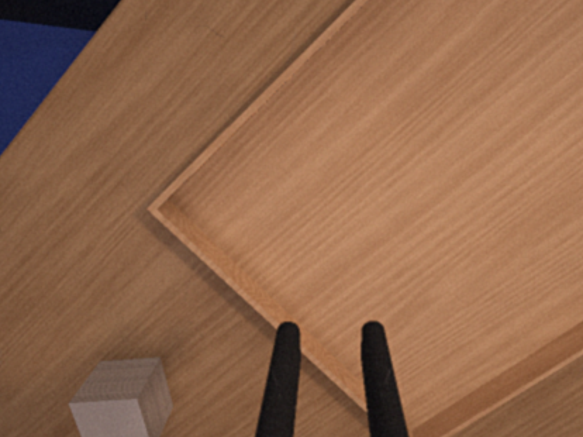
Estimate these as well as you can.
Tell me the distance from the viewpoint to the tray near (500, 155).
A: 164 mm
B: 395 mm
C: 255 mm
C

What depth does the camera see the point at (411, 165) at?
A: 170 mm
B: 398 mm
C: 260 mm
C

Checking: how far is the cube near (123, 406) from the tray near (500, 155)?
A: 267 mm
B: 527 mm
A

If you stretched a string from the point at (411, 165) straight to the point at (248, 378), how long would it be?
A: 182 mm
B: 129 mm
A

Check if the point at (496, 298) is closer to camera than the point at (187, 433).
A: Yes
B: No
A

